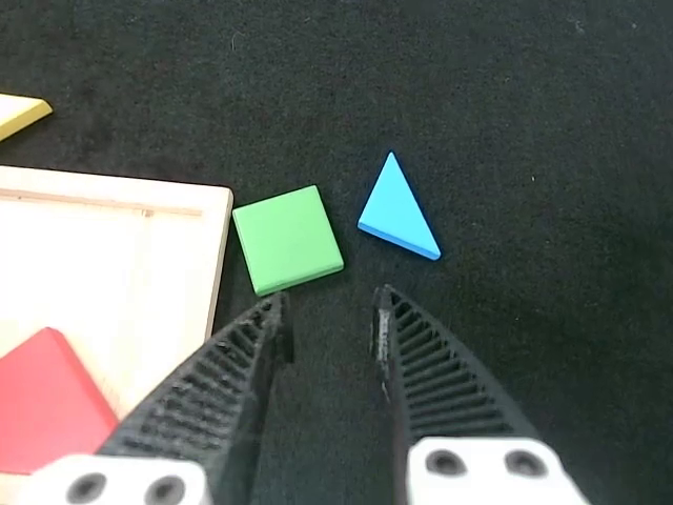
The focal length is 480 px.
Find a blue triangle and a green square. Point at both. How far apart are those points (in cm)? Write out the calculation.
Blue triangle: at (391, 216), depth ≈ 18.8 cm
Green square: at (290, 249), depth ≈ 18.3 cm
Difference in the image plane ≈ 4.2 cm
Depth difference = 18.8 - 18.3 = 0.5 cm
Straight-line distance = √(difference in the image plane² + depth difference²) = √(4.2² + 0.5²) = 4.2 cm
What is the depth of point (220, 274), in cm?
18.9
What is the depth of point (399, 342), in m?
0.113
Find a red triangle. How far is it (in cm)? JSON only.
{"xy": [55, 412], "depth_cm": 16.8}
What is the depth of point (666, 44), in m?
0.225
